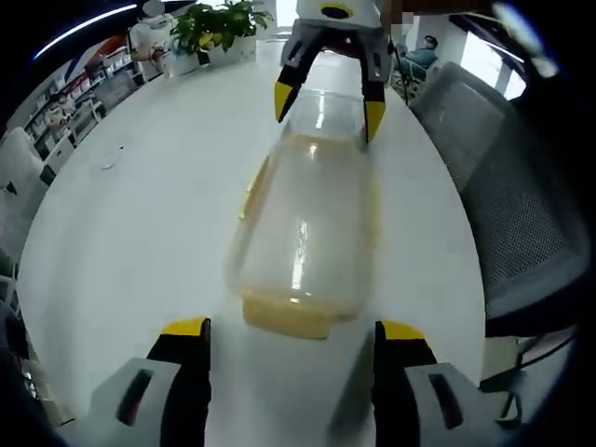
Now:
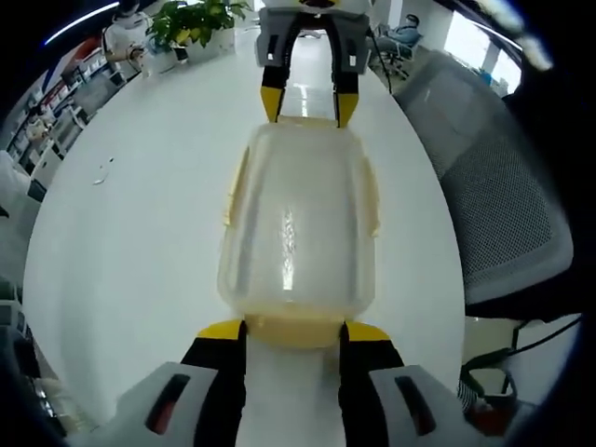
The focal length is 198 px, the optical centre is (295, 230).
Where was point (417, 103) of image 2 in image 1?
[432, 116]
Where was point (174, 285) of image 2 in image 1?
[164, 276]
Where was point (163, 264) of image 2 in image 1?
[156, 253]
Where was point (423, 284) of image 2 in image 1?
[442, 297]
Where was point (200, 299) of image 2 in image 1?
[190, 294]
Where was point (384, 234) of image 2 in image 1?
[401, 239]
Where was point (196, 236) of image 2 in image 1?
[195, 226]
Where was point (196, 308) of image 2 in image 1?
[184, 304]
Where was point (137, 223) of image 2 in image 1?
[137, 210]
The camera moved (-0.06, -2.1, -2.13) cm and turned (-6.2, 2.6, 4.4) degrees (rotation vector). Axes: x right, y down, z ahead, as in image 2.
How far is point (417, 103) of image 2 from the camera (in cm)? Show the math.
Match in image 1: (432, 116)
Lens distortion: too large to triangulate
Depth by eye ~ 29.4 cm
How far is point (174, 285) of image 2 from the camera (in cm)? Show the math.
Match in image 1: (164, 276)
Lens distortion: too large to triangulate
Depth by eye ~ 17.0 cm
